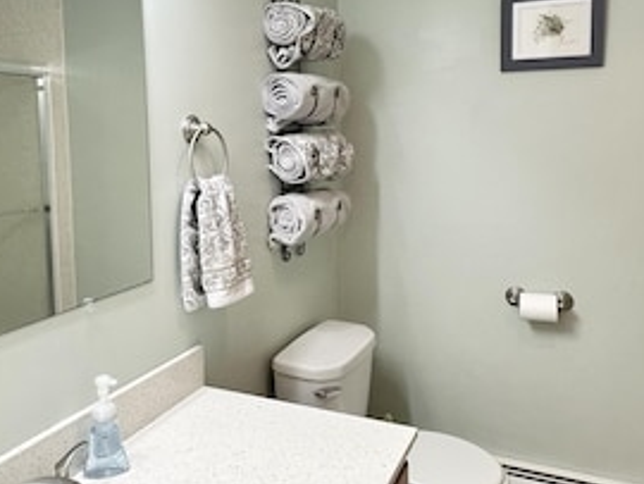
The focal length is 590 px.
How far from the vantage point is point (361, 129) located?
2256mm

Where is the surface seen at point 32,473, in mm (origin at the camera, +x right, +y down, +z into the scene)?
(-507, 390, 1039)

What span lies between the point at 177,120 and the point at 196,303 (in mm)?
448

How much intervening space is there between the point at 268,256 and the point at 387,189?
655mm

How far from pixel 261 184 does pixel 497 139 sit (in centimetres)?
89

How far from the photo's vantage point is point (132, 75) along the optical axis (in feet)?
3.98

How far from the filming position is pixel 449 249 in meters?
2.23

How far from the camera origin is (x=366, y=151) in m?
2.27

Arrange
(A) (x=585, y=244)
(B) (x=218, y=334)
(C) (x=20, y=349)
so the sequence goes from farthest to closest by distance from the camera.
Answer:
(A) (x=585, y=244) > (B) (x=218, y=334) > (C) (x=20, y=349)

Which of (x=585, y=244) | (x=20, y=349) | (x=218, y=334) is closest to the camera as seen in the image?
(x=20, y=349)

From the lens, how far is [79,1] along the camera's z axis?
1.08 m

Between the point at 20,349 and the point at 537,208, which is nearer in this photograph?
the point at 20,349

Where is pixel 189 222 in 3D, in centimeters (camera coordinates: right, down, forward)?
(-32, -6, 139)

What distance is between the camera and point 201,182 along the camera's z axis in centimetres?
140

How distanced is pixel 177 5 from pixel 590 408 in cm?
188

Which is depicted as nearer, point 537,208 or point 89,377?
point 89,377

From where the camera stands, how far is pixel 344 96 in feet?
6.38

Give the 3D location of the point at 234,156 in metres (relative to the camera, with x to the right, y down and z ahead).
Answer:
(-0.25, -0.25, 1.61)

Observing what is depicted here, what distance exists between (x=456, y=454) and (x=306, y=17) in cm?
138

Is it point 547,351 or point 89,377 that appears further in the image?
point 547,351

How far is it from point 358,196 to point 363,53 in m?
0.55

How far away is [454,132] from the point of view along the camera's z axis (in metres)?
2.14

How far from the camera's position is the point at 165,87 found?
1325mm
